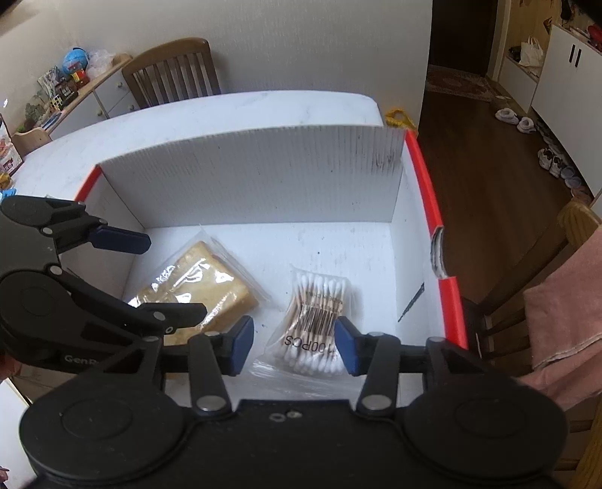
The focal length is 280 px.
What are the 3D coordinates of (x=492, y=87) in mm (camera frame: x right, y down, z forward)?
(1829, -1579, 1760)

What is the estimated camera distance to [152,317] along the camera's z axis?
0.428 ft

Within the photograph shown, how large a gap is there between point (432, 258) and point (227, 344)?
10.5cm

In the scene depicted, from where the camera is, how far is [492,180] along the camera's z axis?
48.59 inches

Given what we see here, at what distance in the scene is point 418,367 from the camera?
87 mm

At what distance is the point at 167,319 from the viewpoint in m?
0.140

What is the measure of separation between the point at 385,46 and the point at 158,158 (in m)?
1.062

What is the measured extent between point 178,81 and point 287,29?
52.3cm

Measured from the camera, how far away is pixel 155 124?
1.445 ft

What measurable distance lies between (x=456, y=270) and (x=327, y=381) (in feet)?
3.400

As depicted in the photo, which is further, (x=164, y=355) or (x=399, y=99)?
(x=399, y=99)

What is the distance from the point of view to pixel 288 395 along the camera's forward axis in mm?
185

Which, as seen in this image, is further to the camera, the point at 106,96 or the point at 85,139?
the point at 106,96

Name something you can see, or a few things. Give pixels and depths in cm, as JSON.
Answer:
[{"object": "box", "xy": [263, 176], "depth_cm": 22.4}, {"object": "swab bag", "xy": [314, 311], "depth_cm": 19.9}, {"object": "bread", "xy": [204, 283], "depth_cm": 22.2}, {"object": "wooden chair", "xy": [173, 70], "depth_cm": 93.5}]

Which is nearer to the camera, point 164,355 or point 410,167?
point 164,355

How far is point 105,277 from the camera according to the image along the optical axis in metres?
0.229

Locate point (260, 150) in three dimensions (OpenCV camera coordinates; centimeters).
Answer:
(-2.7, -8.1, 20.2)

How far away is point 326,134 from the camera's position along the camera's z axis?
18.5cm
